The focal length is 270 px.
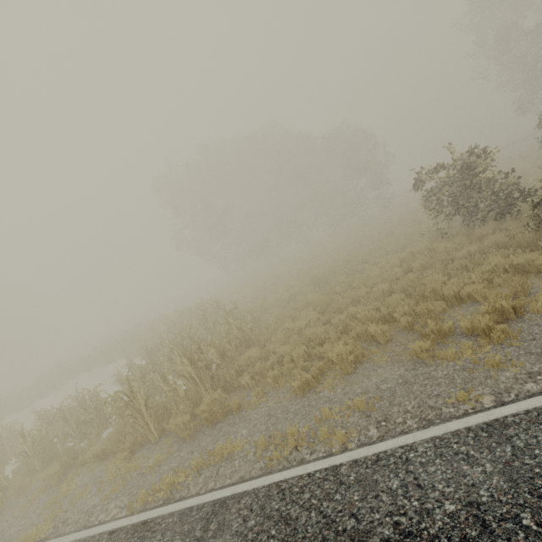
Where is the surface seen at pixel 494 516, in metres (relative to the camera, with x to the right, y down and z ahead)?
(2.15, 2.36, 2.61)

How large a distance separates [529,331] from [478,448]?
2935 mm

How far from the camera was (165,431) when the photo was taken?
24.4ft

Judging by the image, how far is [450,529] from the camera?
2.66 m

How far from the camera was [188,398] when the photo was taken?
7.71 meters

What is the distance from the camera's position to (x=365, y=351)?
6.58m

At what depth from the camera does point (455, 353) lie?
5262mm

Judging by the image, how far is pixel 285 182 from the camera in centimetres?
3331

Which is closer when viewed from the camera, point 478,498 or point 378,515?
point 478,498

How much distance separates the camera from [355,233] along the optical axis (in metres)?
27.0

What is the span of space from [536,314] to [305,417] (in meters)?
4.92

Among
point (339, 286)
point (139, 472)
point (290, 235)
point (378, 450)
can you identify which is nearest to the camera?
point (378, 450)

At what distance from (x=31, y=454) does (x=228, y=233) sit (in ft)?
93.5

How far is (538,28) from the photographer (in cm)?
2012

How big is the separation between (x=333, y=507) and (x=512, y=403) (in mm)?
2764

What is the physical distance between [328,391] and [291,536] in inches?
114

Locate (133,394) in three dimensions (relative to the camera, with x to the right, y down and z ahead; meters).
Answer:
(-3.63, 3.25, 7.15)

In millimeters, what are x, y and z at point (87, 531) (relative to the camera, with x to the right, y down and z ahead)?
(-3378, 4797, 4992)

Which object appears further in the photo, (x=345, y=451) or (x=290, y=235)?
(x=290, y=235)

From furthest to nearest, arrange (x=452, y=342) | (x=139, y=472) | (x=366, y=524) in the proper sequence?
1. (x=139, y=472)
2. (x=452, y=342)
3. (x=366, y=524)

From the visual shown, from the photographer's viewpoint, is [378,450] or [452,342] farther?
[452,342]

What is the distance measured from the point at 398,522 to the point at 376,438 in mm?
1350

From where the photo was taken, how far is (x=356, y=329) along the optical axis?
25.9 feet
